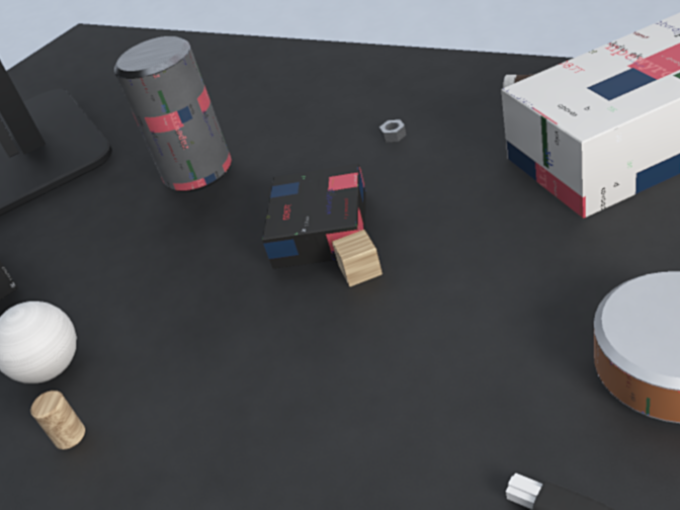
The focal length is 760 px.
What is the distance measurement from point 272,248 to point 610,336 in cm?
24.6

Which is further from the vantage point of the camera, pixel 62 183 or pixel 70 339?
pixel 62 183

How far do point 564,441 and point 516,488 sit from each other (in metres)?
0.044

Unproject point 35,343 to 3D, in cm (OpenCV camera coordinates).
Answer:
(-20.2, 5.9, 49.7)

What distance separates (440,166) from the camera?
625 millimetres

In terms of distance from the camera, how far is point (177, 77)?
0.612 m

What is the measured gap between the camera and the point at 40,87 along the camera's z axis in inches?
37.03

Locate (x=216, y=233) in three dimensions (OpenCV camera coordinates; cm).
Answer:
(-10.2, -1.8, 62.3)

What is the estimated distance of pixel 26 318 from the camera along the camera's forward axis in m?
0.501

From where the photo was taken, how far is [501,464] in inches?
16.08

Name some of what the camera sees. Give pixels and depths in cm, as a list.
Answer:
- cylinder (58, 419): 46.3 cm
- can (174, 112): 62.5 cm
- ball (32, 342): 49.6 cm

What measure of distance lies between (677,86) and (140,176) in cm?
46.2

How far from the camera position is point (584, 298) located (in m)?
0.485

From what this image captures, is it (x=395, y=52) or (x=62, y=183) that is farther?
(x=395, y=52)

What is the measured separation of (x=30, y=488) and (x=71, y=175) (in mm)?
362

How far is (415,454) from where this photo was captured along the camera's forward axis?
424 millimetres

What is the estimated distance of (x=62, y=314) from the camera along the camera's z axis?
0.522 metres
